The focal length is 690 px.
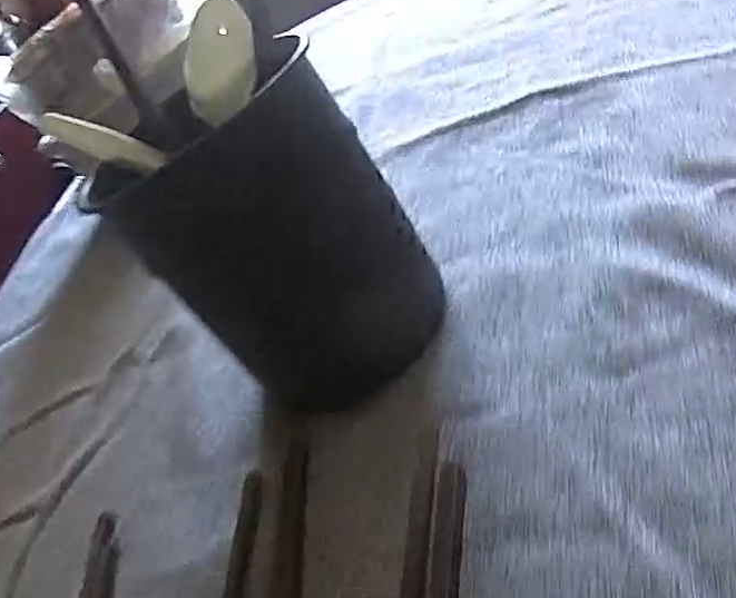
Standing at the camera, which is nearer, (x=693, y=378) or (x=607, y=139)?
(x=693, y=378)

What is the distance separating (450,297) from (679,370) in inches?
3.48

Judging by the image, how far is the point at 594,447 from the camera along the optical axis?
16.7cm

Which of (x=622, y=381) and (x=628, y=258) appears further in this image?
(x=628, y=258)

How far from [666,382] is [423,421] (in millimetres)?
73

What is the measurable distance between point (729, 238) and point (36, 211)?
0.775 metres

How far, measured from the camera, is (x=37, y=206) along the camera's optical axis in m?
0.773

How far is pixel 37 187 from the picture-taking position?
0.784m

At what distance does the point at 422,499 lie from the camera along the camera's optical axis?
182 mm

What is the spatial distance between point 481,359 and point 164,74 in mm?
352

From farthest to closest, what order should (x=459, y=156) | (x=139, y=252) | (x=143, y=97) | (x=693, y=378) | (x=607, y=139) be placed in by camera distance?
(x=459, y=156), (x=607, y=139), (x=143, y=97), (x=139, y=252), (x=693, y=378)

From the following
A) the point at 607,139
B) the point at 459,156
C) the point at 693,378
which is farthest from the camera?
the point at 459,156

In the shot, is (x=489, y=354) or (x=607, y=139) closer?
(x=489, y=354)

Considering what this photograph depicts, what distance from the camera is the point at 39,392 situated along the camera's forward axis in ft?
1.238

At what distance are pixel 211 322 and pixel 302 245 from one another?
4.2cm

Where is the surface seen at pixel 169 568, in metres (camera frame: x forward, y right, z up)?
(0.215, -0.070, -0.088)

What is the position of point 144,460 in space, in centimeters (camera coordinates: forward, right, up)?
(26.6, -9.3, -6.2)

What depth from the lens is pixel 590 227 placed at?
230 mm

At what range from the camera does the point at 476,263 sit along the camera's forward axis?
0.246 metres

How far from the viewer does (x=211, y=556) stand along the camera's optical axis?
208 mm

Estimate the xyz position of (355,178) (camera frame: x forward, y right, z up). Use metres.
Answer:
(0.198, -0.004, 0.035)

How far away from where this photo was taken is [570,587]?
0.143 m

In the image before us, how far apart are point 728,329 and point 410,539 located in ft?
0.351
